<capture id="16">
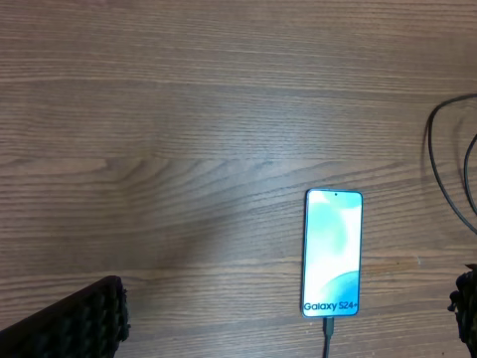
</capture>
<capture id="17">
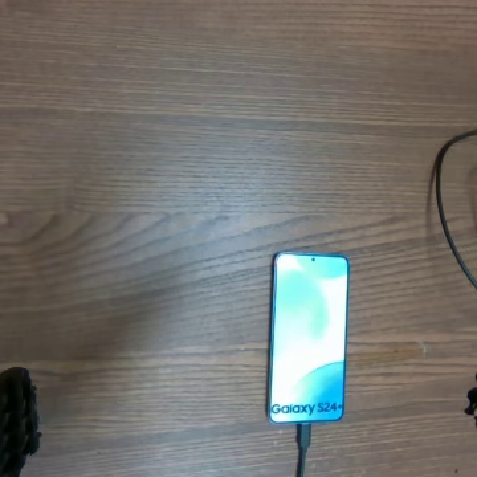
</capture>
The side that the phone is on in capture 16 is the right.
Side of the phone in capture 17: right.
